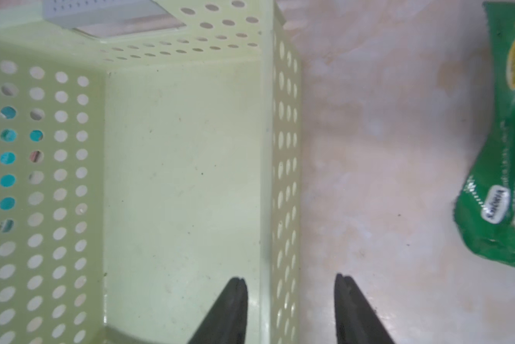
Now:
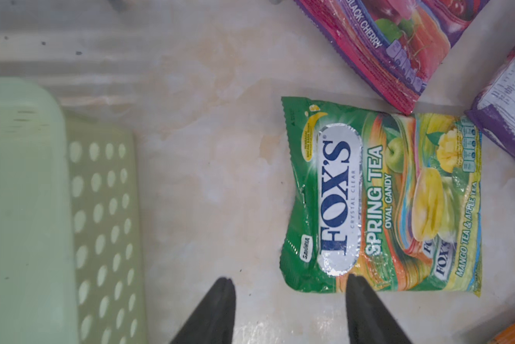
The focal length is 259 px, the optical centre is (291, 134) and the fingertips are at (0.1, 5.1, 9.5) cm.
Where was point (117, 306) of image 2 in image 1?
[286, 207]
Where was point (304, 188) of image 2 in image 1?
[504, 124]
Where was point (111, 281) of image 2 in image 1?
[284, 180]
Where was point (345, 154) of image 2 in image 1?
out of view
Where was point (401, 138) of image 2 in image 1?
out of view
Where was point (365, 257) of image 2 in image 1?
out of view
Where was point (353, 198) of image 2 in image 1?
out of view
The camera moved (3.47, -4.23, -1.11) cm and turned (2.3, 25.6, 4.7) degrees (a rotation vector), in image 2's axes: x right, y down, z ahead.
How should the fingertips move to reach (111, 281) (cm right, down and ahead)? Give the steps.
In image 1: (284, 180)
Lens distortion: small, but non-square pixels can throw off triangulation
Estimated depth ≈ 14.4 cm
Right of the camera ≈ -10.1 cm
Down from the camera ≈ 7.6 cm
Offset = (right, down, depth) - fingertips = (-10.1, 7.6, 14.4) - (0.1, 5.1, 9.5) = (-10.2, 2.5, 4.9) cm
Between the fingers? no
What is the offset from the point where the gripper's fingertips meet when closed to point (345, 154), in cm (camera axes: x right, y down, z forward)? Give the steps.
In image 1: out of view, so can't triangulate
Estimated depth ≈ 19.6 cm
Right of the camera = (x - centre x) × depth / focal length = (345 - 291) × 19.6 / 259 = 4.1 cm
Down from the camera = (y - centre y) × depth / focal length = (154 - 134) × 19.6 / 259 = 1.5 cm
Offset = (right, down, depth) - fingertips = (4.1, 1.5, 19.6) - (0.1, 5.1, 9.5) = (4.0, -3.6, 10.1) cm
Between the fingers? no
